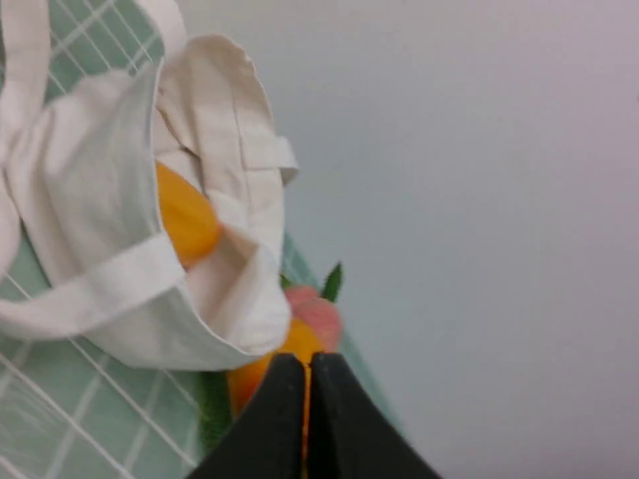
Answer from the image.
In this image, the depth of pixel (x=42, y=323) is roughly 220mm.
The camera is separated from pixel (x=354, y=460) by 77mm.
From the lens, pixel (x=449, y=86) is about 582mm away.
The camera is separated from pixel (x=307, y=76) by 600mm.
